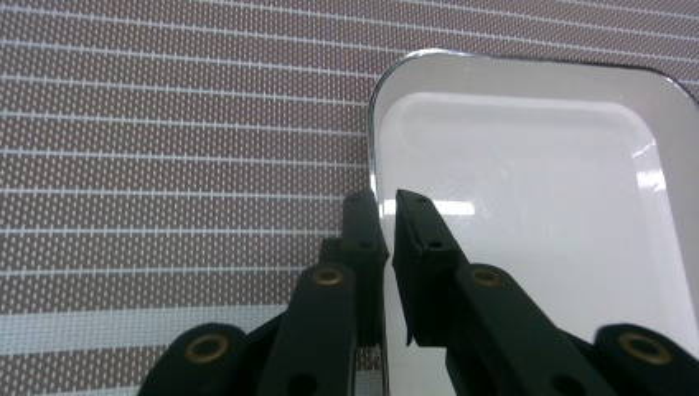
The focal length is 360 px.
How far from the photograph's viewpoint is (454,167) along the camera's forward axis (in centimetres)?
14.3

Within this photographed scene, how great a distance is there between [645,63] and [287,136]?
0.18 metres

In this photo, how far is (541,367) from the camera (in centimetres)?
5.1

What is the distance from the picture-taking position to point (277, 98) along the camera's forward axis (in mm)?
136

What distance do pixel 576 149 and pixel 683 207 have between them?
2.08 inches

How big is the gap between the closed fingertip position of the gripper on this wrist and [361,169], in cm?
3.1

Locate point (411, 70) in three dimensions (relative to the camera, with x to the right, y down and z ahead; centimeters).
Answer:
(2.2, -4.4, 12.4)

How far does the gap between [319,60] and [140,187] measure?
8.1 centimetres

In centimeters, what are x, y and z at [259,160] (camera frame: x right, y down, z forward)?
(-3.2, -1.3, 13.0)

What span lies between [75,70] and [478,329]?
0.15 m

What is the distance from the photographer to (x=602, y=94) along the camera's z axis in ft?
0.52

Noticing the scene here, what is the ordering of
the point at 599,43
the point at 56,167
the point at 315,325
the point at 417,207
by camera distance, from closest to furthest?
the point at 315,325 → the point at 417,207 → the point at 56,167 → the point at 599,43

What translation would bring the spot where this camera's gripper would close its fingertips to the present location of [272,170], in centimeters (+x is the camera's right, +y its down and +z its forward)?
(-3.8, -1.6, 1.7)

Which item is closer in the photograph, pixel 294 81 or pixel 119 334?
pixel 119 334

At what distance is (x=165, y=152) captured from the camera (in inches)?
4.86

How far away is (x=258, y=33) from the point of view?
139 millimetres

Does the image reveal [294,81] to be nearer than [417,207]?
No

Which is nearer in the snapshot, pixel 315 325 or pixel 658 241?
pixel 315 325

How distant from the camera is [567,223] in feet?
0.49

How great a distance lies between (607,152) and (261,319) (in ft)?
0.53

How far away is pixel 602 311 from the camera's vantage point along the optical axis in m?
0.14

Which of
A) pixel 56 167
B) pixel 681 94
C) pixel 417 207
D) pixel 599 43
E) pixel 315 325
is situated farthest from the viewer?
pixel 599 43

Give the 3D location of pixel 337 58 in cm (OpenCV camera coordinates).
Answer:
(-0.5, -5.6, 14.4)

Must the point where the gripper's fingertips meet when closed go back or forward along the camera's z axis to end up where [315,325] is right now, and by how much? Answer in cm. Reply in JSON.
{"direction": "back", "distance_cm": 5.4}

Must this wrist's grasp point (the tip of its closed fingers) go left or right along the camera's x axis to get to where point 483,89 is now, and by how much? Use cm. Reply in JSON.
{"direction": "right", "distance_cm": 4.6}

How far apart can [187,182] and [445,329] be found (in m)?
0.10

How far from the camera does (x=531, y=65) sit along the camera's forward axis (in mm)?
136
